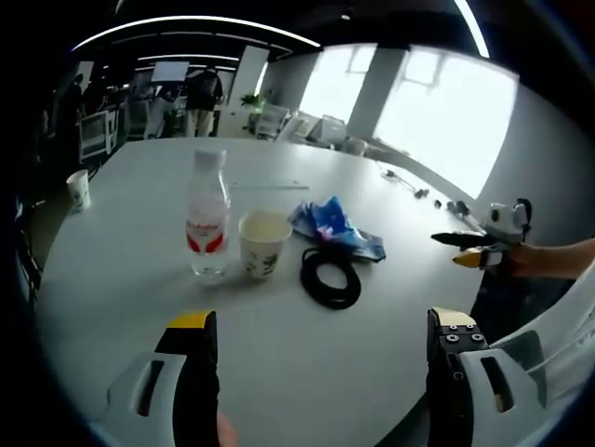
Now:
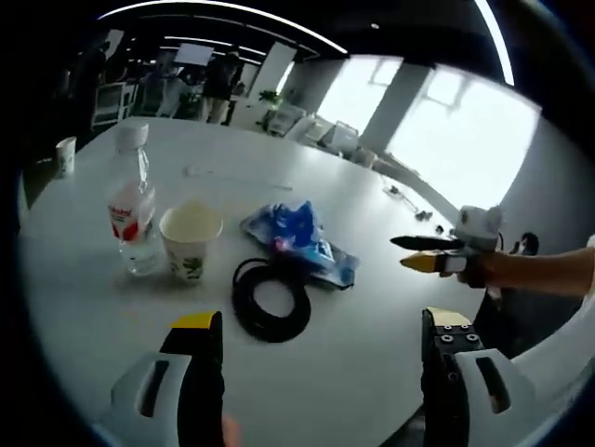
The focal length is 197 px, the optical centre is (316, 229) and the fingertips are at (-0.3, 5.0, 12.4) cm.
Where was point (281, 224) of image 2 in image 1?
[317, 219]
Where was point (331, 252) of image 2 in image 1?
[360, 235]
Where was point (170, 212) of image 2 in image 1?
[244, 220]
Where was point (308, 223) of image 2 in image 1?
[338, 215]
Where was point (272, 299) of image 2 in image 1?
[331, 277]
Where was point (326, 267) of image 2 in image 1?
[361, 247]
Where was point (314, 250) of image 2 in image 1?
[353, 234]
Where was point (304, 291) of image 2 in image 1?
[351, 267]
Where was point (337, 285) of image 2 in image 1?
[373, 259]
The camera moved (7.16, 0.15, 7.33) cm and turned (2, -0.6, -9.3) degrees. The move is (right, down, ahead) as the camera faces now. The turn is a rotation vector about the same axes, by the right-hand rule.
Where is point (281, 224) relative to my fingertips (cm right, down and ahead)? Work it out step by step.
In image 1: (317, 219)
Lens distortion: small
Corrected for the turn = (317, 219) rotated by (-2, 0.6, 9.3) degrees = (320, 226)
Parallax in x = 320 - 281 = 39 px
Pixels from centre = 320 - 316 = 4 px
Depth = (focal length · move right - pixels from centre · move ahead) / parallax = (197 · 7.16 - 4 · 7.33) / 39 = (1410.52 - 29.32) / 39 = 1381.2 / 39 = 35.4 cm
Right of the camera = (x - centre x) · depth / focal length = (281 - 316) · 35.4 / 197 = -6.3 cm
Down from the camera = (y - centre y) · depth / focal length = (224 - 229) · 35.4 / 197 = -0.9 cm
Offset = (right, down, depth) - fingertips = (-6.3, -0.9, 35.4) - (-0.3, 5.0, 12.4) = (-6.0, -5.9, 23.0) cm
Between the fingers? no
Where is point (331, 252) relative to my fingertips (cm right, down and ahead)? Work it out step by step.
In image 1: (360, 235)
Lens distortion: small
Corrected for the turn = (360, 235) rotated by (-2, 0.6, 9.3) degrees = (360, 249)
Parallax in x = 360 - 331 = 29 px
Pixels from centre = 360 - 316 = 44 px
Depth = (focal length · move right - pixels from centre · move ahead) / parallax = (197 · 7.16 - 44 · 7.33) / 29 = (1410.52 - 322.52) / 29 = 1088 / 29 = 37.5 cm
Right of the camera = (x - centre x) · depth / focal length = (331 - 316) · 37.5 / 197 = 2.9 cm
Down from the camera = (y - centre y) · depth / focal length = (252 - 229) · 37.5 / 197 = 4.4 cm
Offset = (right, down, depth) - fingertips = (2.9, 4.4, 37.5) - (-0.3, 5.0, 12.4) = (3.2, -0.6, 25.1) cm
Between the fingers? no
